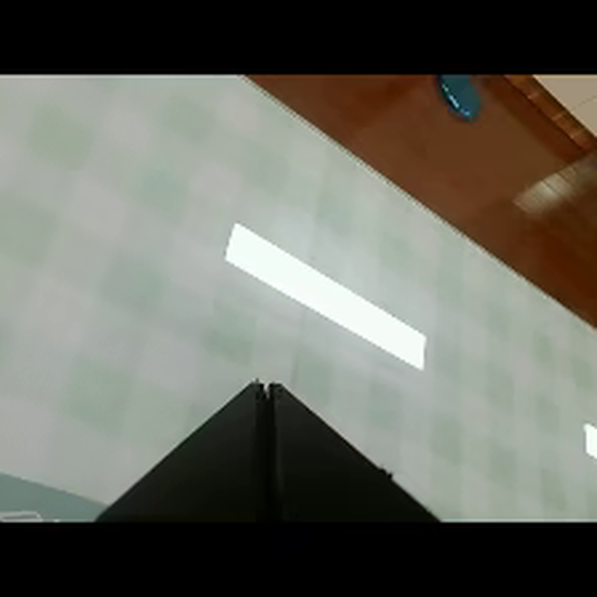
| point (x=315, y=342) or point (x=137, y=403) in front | point (x=137, y=403) |
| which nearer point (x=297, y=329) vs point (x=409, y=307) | point (x=297, y=329) |
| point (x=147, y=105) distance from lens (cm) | 49 |
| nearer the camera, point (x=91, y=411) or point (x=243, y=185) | point (x=91, y=411) |
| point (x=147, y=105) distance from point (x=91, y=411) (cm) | 24 |
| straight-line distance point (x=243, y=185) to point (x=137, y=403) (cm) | 21 |
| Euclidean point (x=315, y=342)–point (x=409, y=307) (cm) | 13 |
